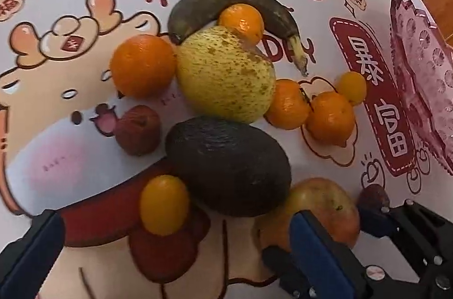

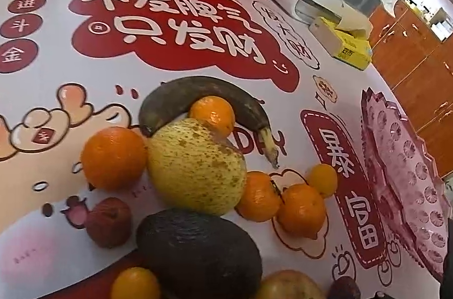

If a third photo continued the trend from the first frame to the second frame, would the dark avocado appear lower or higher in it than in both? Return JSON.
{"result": "lower"}

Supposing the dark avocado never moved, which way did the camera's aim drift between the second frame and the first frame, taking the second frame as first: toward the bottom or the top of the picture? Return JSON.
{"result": "the bottom"}

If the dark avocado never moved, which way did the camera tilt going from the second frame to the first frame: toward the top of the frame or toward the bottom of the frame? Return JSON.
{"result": "toward the bottom of the frame"}

